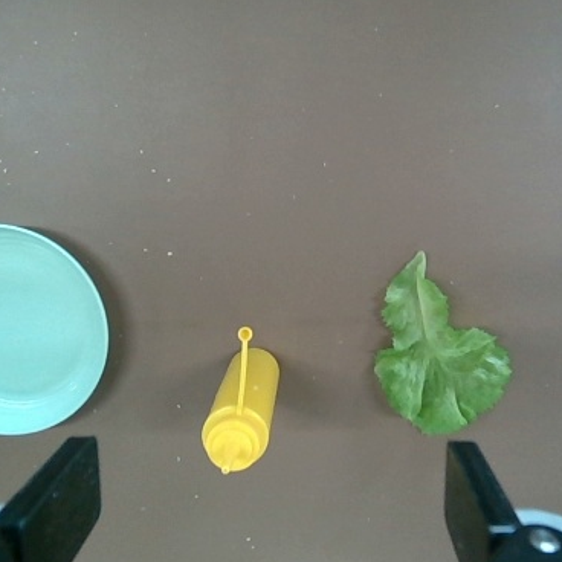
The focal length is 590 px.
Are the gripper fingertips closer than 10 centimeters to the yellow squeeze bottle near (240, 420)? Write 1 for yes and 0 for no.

0

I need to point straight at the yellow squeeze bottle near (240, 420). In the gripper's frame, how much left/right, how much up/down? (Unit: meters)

Left by 0.040 meters, then down by 0.095 meters.

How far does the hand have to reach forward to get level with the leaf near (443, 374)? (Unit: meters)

About 0.372 meters.

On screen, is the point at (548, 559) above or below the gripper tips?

Below.

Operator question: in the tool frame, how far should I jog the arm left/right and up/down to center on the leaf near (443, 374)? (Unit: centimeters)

Right by 13.1 centimeters, then down by 11.0 centimeters.

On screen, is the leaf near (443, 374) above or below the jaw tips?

Above.

